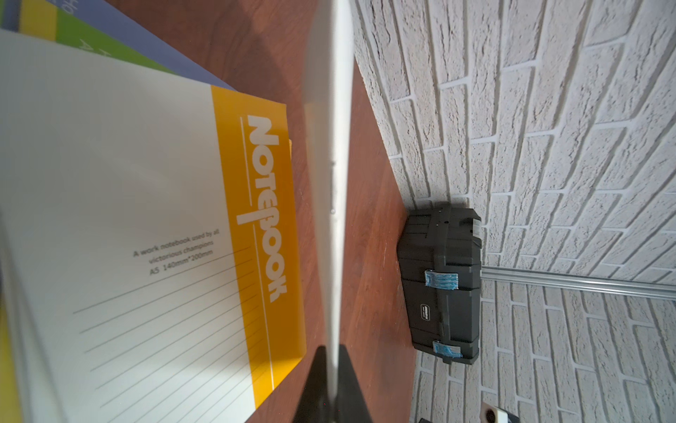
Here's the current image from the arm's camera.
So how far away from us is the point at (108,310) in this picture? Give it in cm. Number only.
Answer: 10.0
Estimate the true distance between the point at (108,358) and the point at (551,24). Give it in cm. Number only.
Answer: 54.4
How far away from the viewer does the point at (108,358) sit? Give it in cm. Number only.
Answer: 10.0
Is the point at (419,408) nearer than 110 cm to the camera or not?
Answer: yep
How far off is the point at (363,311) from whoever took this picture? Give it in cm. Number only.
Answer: 42.2
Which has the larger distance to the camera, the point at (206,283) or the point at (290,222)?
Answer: point at (290,222)
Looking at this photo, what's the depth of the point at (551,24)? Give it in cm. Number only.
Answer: 32.3
